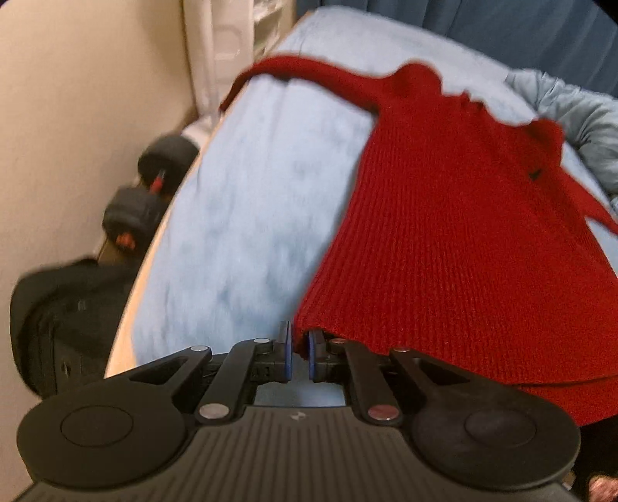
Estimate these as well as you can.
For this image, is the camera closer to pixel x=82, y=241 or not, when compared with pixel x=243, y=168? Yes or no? No
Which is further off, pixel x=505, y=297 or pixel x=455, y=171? Pixel x=455, y=171 is more distant.
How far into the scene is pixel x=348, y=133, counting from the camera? Estimated at 37 cm.
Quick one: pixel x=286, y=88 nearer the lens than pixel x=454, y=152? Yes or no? No
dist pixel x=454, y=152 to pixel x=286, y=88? The distance is about 29 cm.
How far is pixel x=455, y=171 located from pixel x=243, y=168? Around 26 cm.
